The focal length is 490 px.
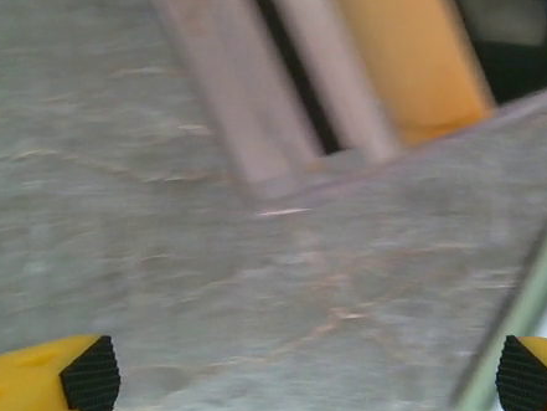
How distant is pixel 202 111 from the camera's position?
0.655 feet

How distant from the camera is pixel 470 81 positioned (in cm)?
15.6

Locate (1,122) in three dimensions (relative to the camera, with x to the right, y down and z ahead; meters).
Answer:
(-0.102, -0.032, 0.187)

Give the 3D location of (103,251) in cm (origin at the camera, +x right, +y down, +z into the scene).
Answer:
(-6.7, 1.8, 19.7)

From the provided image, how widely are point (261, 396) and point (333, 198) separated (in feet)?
0.296

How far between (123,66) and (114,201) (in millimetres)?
54

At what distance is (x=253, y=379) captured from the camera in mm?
212

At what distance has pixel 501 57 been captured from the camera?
0.157 m

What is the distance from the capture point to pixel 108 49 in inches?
7.55

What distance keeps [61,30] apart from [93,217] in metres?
0.073

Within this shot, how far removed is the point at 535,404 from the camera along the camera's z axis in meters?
0.081

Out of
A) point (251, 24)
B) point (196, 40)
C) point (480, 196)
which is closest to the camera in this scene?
point (251, 24)

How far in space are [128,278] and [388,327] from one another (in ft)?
0.378

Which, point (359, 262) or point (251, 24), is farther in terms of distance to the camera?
point (359, 262)

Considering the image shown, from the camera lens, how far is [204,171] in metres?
0.202

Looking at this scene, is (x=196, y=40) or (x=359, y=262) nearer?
(x=196, y=40)

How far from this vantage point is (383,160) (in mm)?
161

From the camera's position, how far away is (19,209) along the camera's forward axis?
0.191 metres

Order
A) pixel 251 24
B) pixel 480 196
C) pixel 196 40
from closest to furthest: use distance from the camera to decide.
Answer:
pixel 251 24, pixel 196 40, pixel 480 196

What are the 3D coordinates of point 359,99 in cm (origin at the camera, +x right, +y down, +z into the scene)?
(2.8, -3.5, 15.7)

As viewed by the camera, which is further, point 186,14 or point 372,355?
point 372,355

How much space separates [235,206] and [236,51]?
65 millimetres
